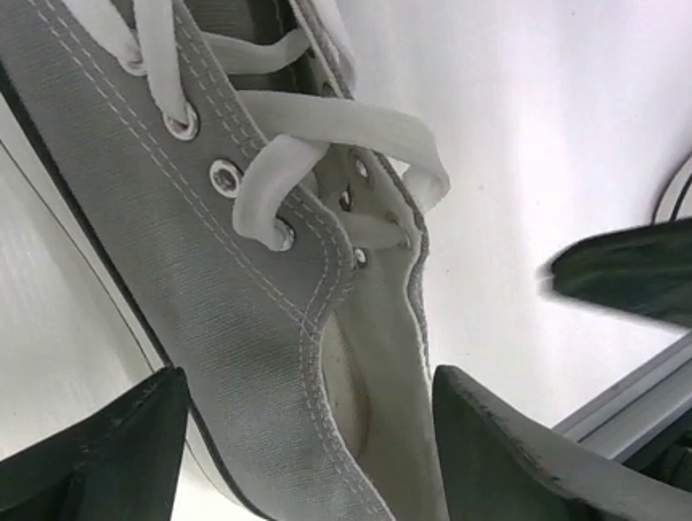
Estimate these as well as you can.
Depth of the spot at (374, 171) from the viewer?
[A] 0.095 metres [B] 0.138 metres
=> B
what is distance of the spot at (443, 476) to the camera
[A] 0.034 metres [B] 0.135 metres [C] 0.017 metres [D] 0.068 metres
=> B
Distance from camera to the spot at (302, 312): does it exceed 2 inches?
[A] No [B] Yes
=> B
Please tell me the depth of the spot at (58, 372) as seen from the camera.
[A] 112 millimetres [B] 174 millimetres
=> B
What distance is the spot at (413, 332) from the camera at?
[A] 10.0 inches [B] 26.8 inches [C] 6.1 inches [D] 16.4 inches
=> C
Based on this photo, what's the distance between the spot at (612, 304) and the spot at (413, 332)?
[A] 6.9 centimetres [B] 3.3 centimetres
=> A
